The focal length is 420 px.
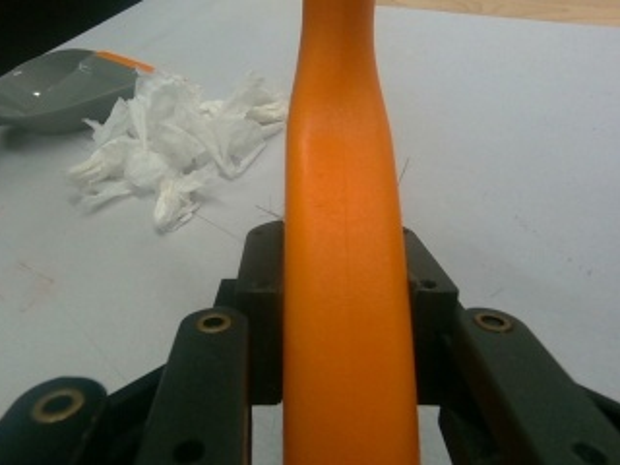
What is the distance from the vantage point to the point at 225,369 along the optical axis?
0.060 metres

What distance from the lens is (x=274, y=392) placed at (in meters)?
0.077

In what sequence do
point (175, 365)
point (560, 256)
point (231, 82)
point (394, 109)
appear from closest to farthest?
point (175, 365) → point (560, 256) → point (394, 109) → point (231, 82)

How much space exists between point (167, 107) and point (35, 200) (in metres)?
0.122

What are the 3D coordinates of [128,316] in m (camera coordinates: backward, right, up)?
(-0.217, -0.095, -0.044)

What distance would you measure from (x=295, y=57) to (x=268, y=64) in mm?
26

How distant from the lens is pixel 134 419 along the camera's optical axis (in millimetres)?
62

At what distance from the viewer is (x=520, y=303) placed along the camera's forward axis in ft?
0.607

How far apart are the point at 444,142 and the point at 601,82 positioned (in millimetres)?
112

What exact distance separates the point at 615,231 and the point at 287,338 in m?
0.195

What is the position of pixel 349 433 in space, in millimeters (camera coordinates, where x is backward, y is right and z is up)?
(-64, 6, -30)

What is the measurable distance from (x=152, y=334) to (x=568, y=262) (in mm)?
199

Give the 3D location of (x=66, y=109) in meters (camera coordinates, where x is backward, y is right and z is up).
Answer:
(-0.347, -0.207, 0.105)

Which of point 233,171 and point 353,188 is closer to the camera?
point 353,188

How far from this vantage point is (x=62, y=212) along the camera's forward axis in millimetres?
289

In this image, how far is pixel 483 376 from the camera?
0.062 metres

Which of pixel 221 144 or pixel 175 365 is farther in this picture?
pixel 221 144

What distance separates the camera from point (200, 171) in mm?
286

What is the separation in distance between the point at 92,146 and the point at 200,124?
125 millimetres

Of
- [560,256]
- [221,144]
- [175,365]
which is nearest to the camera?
[175,365]

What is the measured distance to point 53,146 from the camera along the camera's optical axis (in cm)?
35.5

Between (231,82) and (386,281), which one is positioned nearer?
(386,281)

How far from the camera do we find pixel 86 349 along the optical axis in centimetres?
20.7
